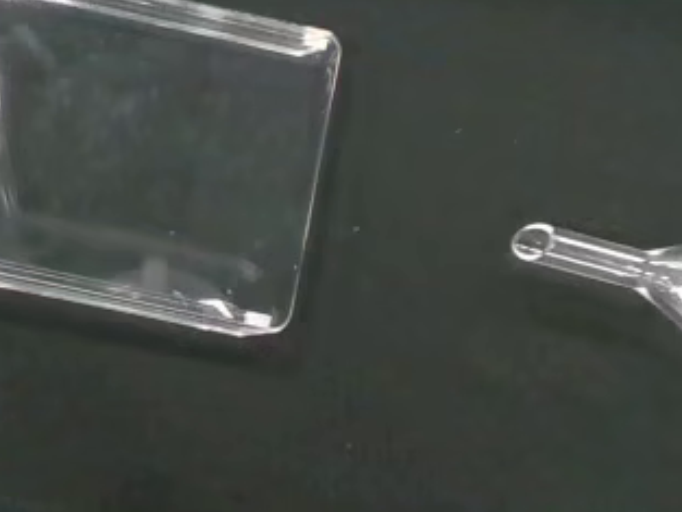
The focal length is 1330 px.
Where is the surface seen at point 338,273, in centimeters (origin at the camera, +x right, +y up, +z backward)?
(-0.1, -0.5, -37.3)

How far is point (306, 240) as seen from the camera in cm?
37.4

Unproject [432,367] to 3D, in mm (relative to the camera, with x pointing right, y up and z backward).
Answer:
(25, -30, -368)

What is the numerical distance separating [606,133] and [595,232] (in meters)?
0.033

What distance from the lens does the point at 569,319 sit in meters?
0.379

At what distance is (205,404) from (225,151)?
0.074 metres

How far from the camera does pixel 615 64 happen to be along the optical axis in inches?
16.22

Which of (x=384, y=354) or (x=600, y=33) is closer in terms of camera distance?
(x=384, y=354)

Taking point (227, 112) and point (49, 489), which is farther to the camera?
point (227, 112)

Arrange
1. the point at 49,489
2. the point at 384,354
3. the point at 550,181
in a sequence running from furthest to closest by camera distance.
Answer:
the point at 550,181, the point at 384,354, the point at 49,489

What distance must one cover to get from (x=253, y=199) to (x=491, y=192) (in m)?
0.070

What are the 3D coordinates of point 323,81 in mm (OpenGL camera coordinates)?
(-5, 52, -392)

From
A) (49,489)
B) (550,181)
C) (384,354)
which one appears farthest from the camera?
(550,181)

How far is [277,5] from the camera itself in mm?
401

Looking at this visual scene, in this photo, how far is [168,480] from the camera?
1.133 feet

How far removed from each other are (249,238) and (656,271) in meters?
0.115

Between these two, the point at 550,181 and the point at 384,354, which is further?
the point at 550,181

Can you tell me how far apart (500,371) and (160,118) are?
120 mm

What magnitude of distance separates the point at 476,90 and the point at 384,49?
3.0 centimetres

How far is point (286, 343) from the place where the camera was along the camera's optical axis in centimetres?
36.3

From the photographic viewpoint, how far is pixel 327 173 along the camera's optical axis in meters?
0.383

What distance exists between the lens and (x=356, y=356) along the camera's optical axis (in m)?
0.365

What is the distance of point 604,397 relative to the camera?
0.373m
